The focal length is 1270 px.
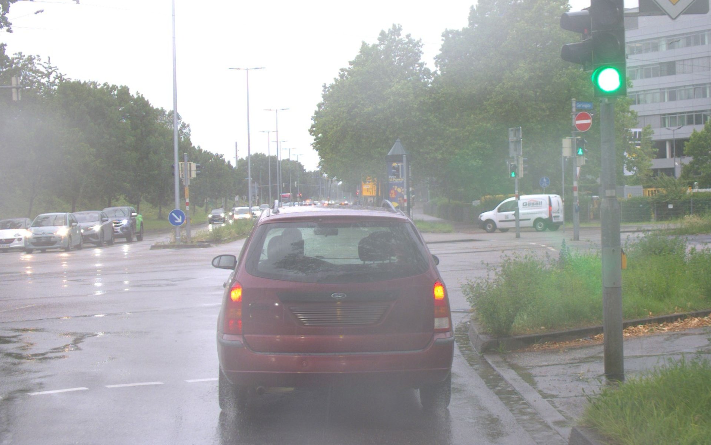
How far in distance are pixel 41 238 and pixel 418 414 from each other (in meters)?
41.6

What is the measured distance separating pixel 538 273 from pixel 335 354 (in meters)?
7.59

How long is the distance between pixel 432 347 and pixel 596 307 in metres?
5.46

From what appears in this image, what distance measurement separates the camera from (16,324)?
16.1 metres

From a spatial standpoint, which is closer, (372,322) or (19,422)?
(372,322)

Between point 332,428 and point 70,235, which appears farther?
point 70,235

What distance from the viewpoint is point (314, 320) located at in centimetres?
814

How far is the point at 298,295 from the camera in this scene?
8122mm

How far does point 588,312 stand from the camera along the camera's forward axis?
43.2 feet

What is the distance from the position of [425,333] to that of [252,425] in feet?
4.13

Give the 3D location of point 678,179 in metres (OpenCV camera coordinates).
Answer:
(17.90, -2.38, 70.54)

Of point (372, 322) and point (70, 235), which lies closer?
point (372, 322)

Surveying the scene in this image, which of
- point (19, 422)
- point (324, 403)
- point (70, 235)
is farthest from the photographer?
point (70, 235)

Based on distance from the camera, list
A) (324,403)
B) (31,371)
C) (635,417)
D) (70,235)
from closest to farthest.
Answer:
1. (635,417)
2. (324,403)
3. (31,371)
4. (70,235)

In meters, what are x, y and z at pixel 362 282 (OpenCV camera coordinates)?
(0.05, 0.38, 8.16)

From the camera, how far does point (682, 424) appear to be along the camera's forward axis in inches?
274

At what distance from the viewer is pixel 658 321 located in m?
13.4

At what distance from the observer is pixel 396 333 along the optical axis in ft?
26.7

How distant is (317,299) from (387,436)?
0.97m

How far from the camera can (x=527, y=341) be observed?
12.6 m

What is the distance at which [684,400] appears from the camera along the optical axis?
7259 mm

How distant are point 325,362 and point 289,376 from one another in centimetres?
25

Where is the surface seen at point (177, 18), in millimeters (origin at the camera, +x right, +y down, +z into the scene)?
(-6173, -7010, 44050)
